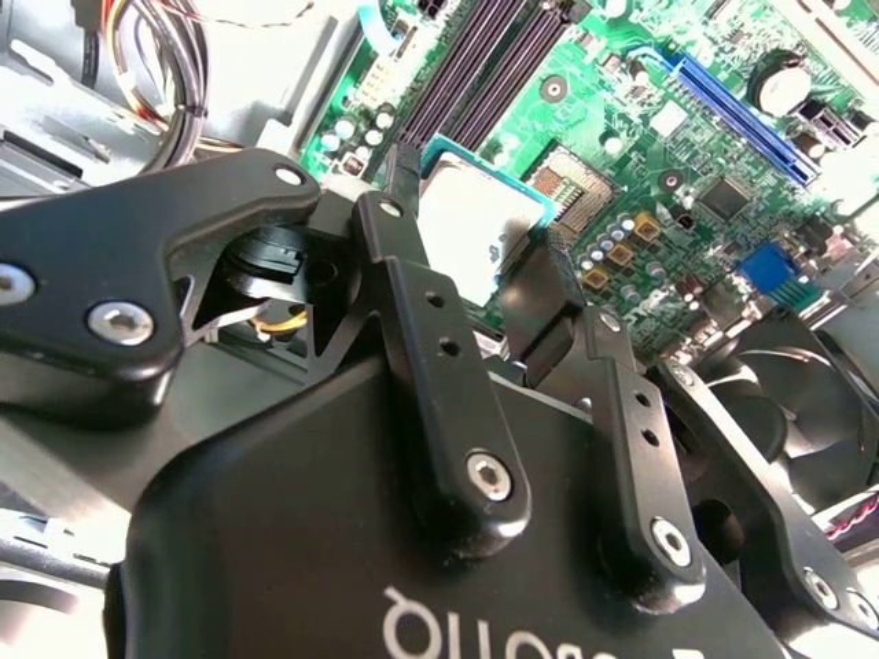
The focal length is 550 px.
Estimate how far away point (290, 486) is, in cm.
6.3
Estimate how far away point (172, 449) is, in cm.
6.8
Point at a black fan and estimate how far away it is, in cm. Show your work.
Pixel: (783, 378)
Edges: (746, 331), (866, 485)
Apparent span = √((866 - 746)² + (485 - 331)²) = 195 px
True span ≈ 8.4 cm
Distance from the camera = focal length · true span / apparent span = 550 · 8.4 / 195 = 23.7 cm
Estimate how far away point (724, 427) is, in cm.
11.7
